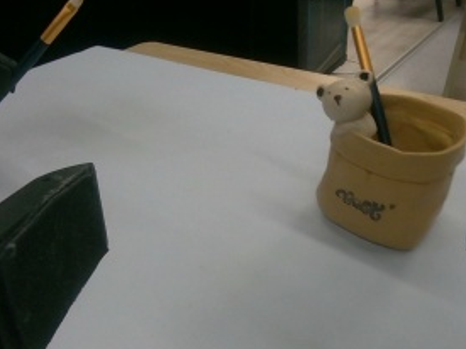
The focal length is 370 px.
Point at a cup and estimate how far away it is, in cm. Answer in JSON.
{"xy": [393, 180], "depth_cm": 20.8}
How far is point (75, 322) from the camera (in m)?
0.215
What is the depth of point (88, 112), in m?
0.433
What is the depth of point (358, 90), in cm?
20.4
